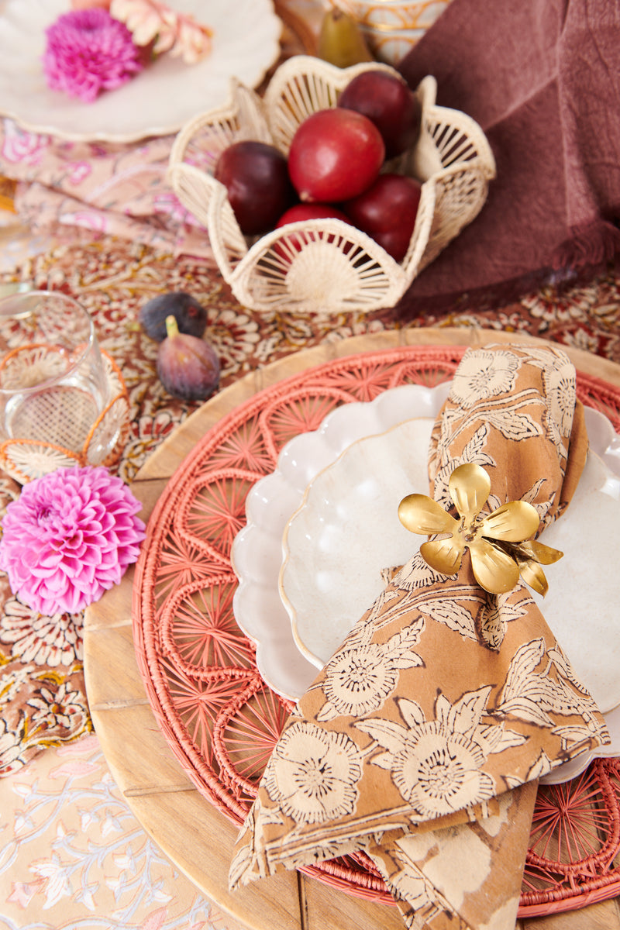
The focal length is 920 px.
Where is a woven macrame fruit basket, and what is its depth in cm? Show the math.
Position in the image: (327, 242)
Edges: (177, 194), (483, 197)
Apparent size = √((483 - 177)² + (197 - 194)²) = 306 px
Physical size ≈ 22.5 cm
Depth = focal length · physical size / apparent size = 920 · 22.5 / 306 = 67.6 cm
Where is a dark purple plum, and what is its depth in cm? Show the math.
Position in the image: (255, 184)
Edges: (242, 141), (268, 229)
Apparent size = √((268 - 242)² + (229 - 141)²) = 92 px
Physical size ≈ 6.7 cm
Depth = focal length · physical size / apparent size = 920 · 6.7 / 92 = 67.0 cm
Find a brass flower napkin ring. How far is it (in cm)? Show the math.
Position in the image: (480, 533)
Edges: (407, 496), (546, 583)
Apparent size = √((546 - 407)² + (583 - 496)²) = 164 px
Physical size ≈ 7.8 cm
Depth = focal length · physical size / apparent size = 920 · 7.8 / 164 = 43.8 cm
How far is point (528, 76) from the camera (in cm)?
69.7
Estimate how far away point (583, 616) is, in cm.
48.2
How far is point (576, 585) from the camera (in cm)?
49.1
